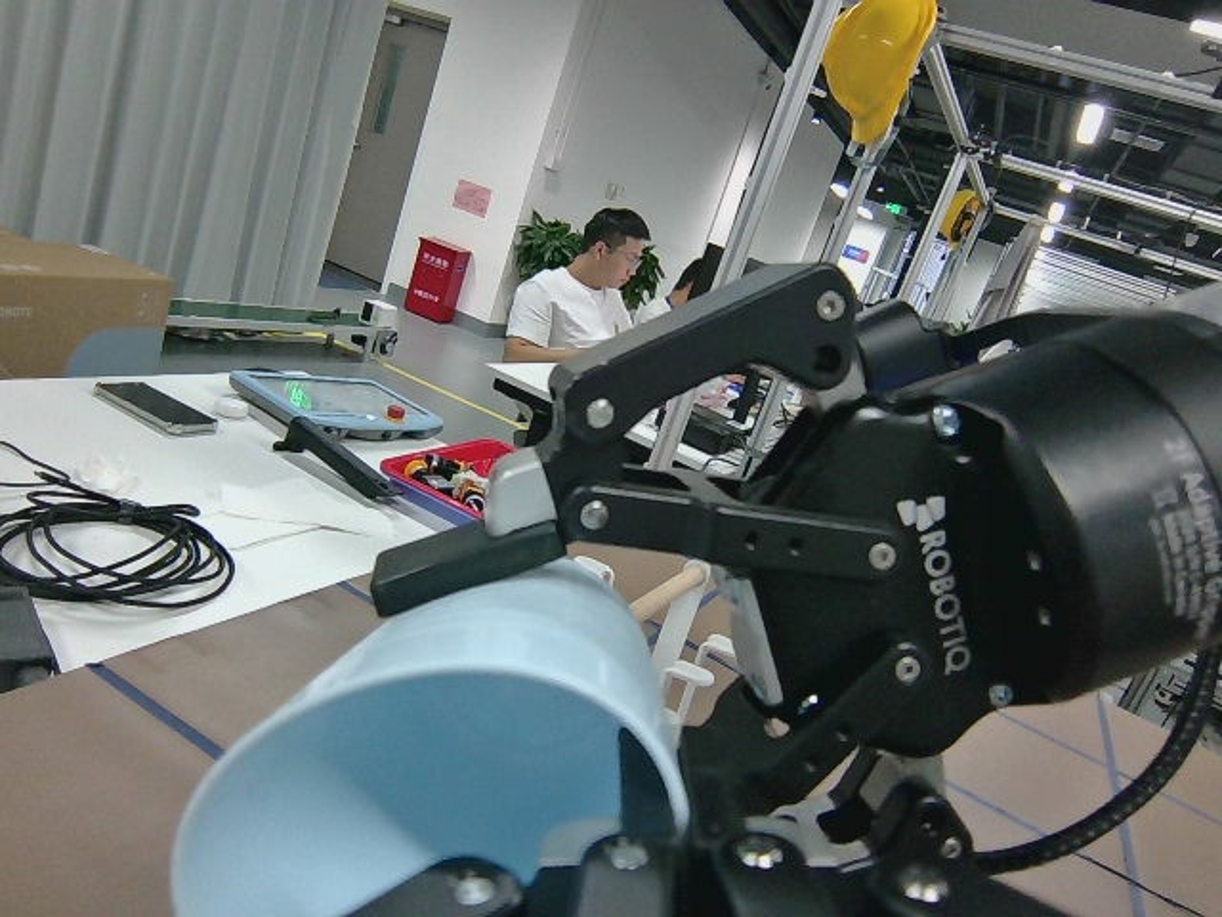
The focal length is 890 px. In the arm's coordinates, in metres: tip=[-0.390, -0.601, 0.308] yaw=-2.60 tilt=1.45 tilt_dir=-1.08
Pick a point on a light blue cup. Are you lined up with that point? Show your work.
Light blue cup: pixel (461, 736)
Where the gripper would land if lowered straight down: below the image
Error right in the image ≈ -0.041 m
Error up in the image ≈ 0.031 m
Image right, in the arm's axes = (cos(yaw), sin(yaw)) = (cos(-2.60), sin(-2.60)) = (-0.857, -0.516)
Image up, in the arm's axes = (-sin(yaw), cos(yaw)) = (0.516, -0.857)
Move = error right × image right + error up × image up = -0.041 × (-0.857, -0.516) + 0.031 × (0.516, -0.857) = (0.051, -0.005) m
New position = tip + move = (-0.390, -0.601) + (0.051, -0.005) = (-0.339, -0.606) m
Length of the move = √(0.051² + (-0.005)²) = 0.051 m
Lined up (within 0.02 m)? 0.051 ≥ 0.02, so no
